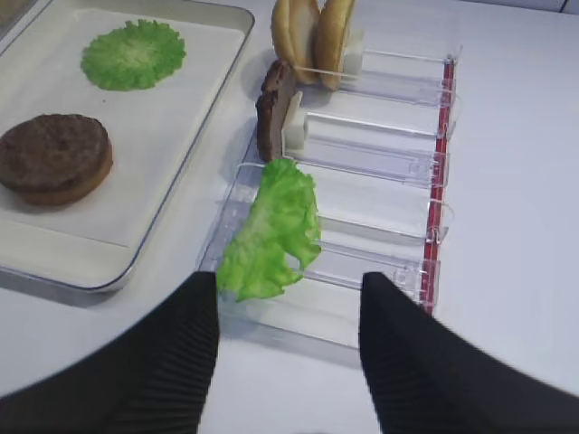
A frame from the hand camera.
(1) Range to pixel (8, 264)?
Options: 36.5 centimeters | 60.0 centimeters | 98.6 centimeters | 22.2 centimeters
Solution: 36.5 centimeters
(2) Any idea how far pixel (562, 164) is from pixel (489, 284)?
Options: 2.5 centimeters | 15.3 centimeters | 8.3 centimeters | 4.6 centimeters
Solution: 15.3 centimeters
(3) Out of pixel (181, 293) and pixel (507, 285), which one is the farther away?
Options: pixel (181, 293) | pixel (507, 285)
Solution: pixel (507, 285)
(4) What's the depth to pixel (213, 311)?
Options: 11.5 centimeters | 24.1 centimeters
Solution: 11.5 centimeters
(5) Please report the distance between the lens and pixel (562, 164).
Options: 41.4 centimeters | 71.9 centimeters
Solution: 41.4 centimeters
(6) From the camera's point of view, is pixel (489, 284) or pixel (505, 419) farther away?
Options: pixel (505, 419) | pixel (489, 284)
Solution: pixel (489, 284)
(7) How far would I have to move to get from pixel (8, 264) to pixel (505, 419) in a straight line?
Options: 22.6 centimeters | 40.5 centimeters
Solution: 40.5 centimeters
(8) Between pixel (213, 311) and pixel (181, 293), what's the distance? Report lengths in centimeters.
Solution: 1.6 centimeters
